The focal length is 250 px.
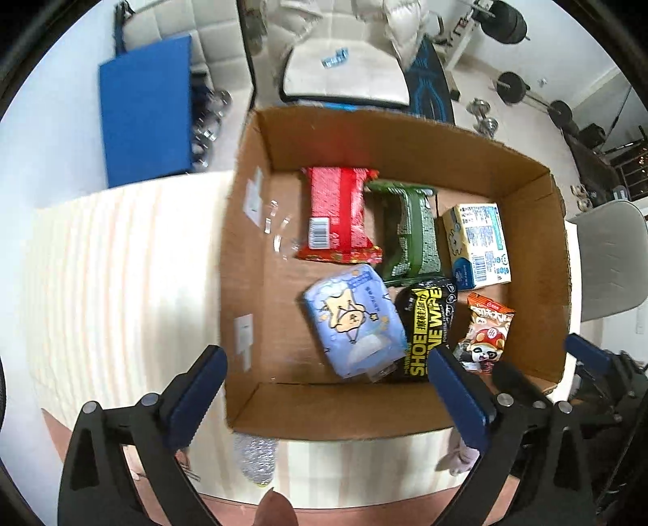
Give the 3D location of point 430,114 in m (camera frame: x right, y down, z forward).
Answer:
(0.466, -0.708, 0.868)

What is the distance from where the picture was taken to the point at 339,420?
0.506 feet

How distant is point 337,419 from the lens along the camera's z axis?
0.155 meters

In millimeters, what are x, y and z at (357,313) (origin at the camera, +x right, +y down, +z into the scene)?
(27, 33, 210)

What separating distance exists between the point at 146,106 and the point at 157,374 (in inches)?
23.12

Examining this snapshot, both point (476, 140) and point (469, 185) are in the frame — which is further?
point (469, 185)

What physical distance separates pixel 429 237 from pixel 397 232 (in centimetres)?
3.0

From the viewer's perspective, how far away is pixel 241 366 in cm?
16.8

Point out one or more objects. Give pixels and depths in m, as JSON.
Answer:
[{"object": "striped worktop", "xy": [121, 263], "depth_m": 0.230}, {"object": "big open cardboard box", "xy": [405, 133], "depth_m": 0.171}, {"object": "white padded chair", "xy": [344, 60], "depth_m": 0.573}, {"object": "grey scrubber", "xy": [255, 457], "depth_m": 0.205}]

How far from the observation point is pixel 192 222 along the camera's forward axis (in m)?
0.241

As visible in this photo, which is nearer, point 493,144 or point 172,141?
point 493,144

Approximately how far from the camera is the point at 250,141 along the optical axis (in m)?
0.160

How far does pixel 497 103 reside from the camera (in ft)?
3.485

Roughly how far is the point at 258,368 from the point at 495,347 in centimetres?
22.8

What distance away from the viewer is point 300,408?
6.75 inches

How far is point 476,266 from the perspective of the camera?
0.204m

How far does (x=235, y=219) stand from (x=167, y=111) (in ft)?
1.740

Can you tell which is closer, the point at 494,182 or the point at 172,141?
the point at 494,182
